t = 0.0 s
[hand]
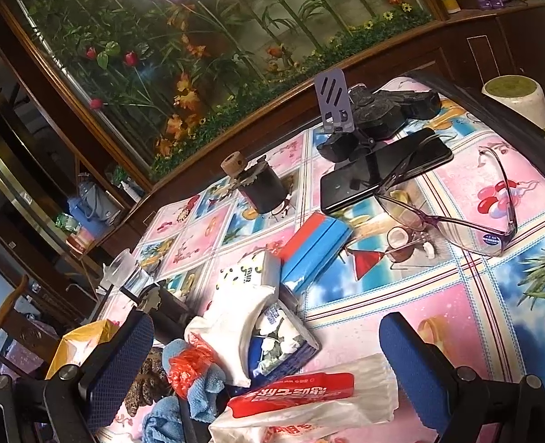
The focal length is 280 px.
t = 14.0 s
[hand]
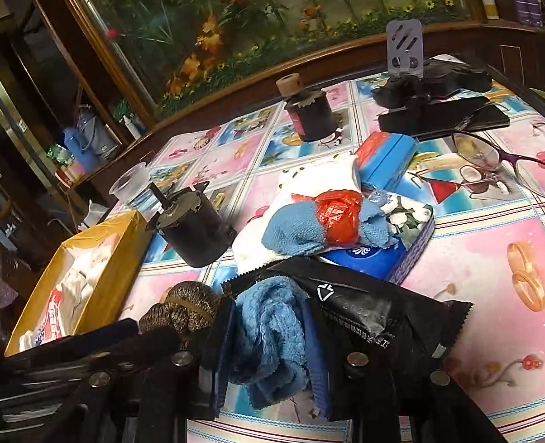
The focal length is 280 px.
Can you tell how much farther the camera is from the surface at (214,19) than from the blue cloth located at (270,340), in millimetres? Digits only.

935

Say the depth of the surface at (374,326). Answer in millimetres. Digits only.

104

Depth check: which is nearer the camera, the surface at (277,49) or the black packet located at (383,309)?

black packet located at (383,309)

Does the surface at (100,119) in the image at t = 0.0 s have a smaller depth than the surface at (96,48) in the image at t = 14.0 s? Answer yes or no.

no

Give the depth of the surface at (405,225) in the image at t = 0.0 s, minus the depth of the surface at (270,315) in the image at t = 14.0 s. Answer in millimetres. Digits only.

117

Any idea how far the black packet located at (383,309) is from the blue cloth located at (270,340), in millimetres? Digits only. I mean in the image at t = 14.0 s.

49

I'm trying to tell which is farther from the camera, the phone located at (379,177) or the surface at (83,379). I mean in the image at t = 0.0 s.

phone located at (379,177)

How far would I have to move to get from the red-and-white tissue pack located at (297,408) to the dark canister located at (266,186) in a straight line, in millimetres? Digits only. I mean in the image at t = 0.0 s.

306

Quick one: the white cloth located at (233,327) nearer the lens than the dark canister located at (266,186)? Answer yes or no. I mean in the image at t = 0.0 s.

yes

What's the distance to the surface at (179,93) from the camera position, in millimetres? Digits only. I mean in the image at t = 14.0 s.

1338

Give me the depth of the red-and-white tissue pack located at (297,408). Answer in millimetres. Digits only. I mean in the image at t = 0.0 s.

115

